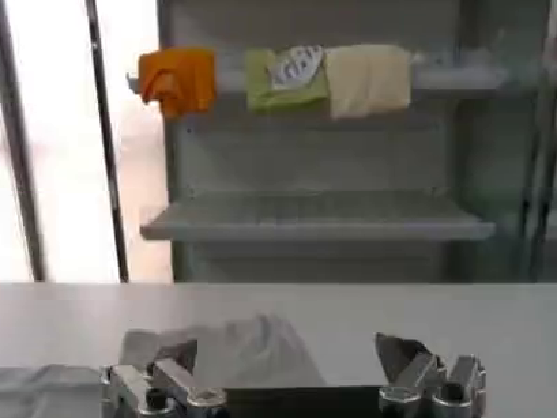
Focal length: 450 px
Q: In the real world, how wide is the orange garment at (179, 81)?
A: roughly 17.8cm
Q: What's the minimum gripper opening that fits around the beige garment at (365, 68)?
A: roughly 18.7cm
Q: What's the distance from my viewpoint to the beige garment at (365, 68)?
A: roughly 103.3cm
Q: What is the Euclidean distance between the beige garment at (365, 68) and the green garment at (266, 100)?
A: roughly 23.9cm
